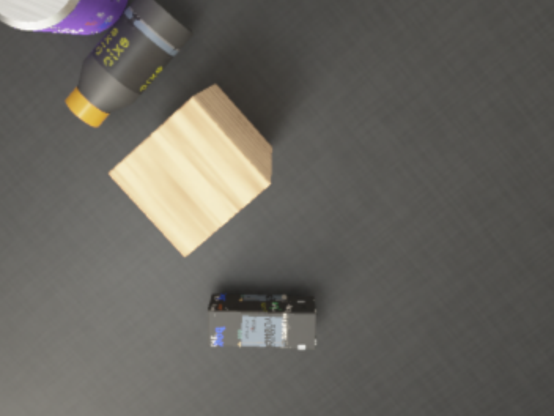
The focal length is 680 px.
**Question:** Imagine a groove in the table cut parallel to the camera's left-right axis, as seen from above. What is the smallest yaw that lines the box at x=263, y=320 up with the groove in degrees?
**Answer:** Approximately 1°.

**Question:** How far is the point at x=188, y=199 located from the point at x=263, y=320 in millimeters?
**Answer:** Approximately 161 mm.

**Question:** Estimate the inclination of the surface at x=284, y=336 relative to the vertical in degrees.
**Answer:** Approximately 90°.

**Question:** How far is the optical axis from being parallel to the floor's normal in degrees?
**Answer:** Approximately 13°.

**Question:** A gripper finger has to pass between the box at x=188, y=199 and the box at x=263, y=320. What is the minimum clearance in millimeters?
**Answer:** Approximately 73 mm.

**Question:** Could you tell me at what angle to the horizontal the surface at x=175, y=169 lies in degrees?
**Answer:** Approximately 0°.

